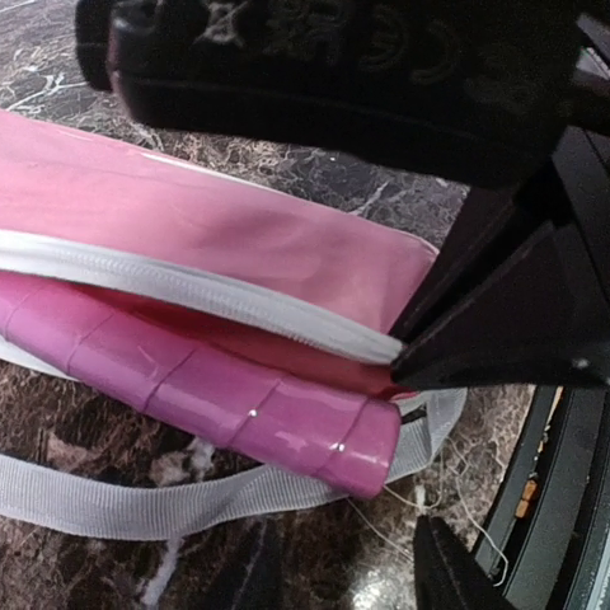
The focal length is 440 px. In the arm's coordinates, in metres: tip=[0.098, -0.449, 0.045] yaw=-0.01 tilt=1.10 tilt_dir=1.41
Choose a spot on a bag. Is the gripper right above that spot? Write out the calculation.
Bag: pixel (229, 305)
Where the gripper would land: (316, 551)
Offset right in the image ≈ -0.035 m
Offset up in the image ≈ 0.055 m
Image right, in the arm's axes = (cos(yaw), sin(yaw)) = (cos(-0.01), sin(-0.01)) = (1.000, -0.010)
Image up, in the arm's axes = (-sin(yaw), cos(yaw)) = (0.010, 1.000)
Move = offset right · image right + offset up · image up = -0.035 · (1.000, -0.010) + 0.055 · (0.010, 1.000) = (-0.034, 0.055) m
Target = tip + move = (0.098, -0.449) + (-0.034, 0.055) = (0.064, -0.394) m
Distance to move = √((-0.034)² + 0.055²) = 0.065 m
Lined up (within 0.02 m)? 0.065 ≥ 0.02, so no
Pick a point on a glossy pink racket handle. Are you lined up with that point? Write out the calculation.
Glossy pink racket handle: pixel (325, 432)
Where the gripper would land: (316, 551)
Offset right in the image ≈ -0.004 m
Offset up in the image ≈ 0.029 m
Image right, in the arm's axes = (cos(yaw), sin(yaw)) = (cos(-0.01), sin(-0.01)) = (1.000, -0.010)
Image up, in the arm's axes = (-sin(yaw), cos(yaw)) = (0.010, 1.000)
Move = offset right · image right + offset up · image up = -0.004 · (1.000, -0.010) + 0.029 · (0.010, 1.000) = (-0.004, 0.029) m
Target = tip + move = (0.098, -0.449) + (-0.004, 0.029) = (0.094, -0.420) m
Distance to move = √((-0.004)² + 0.029²) = 0.029 m
Lined up (within 0.02 m)? 0.029 ≥ 0.02, so no
